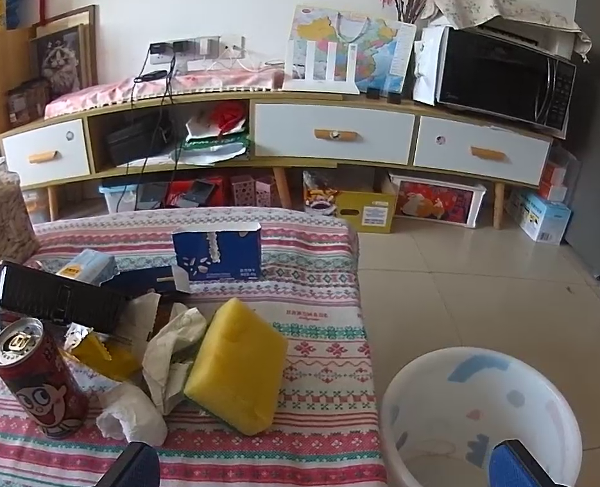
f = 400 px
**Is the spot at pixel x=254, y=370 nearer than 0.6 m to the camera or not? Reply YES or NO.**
YES

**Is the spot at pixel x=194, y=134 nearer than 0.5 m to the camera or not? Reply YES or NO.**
NO

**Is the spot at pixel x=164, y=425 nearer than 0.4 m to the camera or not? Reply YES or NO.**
YES

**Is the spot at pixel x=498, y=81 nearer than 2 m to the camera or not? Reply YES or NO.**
YES

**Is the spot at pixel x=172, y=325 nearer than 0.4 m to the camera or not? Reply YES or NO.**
YES

